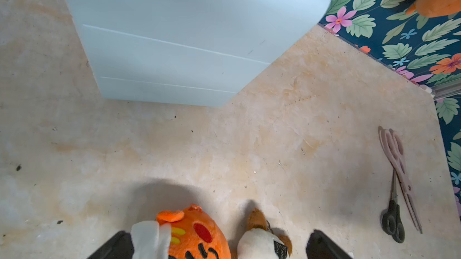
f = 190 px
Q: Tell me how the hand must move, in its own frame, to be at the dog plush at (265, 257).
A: 1.8 inches right, then 4.2 inches down, then 2.2 inches forward
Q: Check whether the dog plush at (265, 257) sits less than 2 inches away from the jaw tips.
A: No
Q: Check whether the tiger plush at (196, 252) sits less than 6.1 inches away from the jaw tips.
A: Yes
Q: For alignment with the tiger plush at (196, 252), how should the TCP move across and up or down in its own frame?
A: 0.9 inches left, then 2.4 inches down
